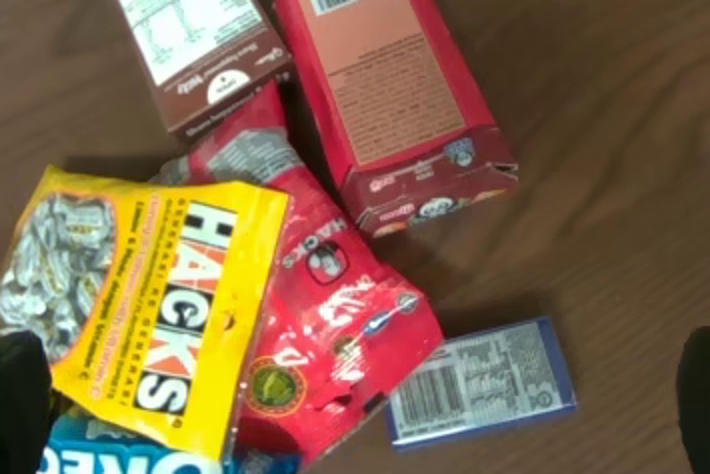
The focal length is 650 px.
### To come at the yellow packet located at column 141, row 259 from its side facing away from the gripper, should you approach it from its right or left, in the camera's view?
left

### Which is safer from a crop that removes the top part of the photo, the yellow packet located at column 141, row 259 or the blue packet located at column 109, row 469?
the blue packet

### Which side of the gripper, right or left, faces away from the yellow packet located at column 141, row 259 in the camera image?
right

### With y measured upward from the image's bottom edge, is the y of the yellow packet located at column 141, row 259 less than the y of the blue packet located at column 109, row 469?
no

